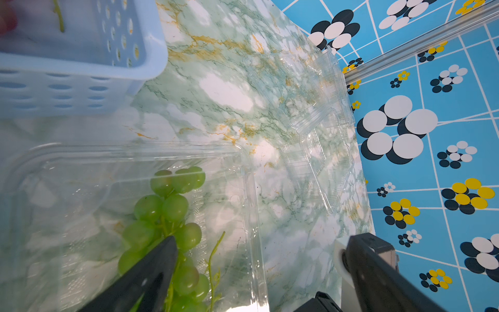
end effector tip to the container at (71, 189) distance (inches):
5.3
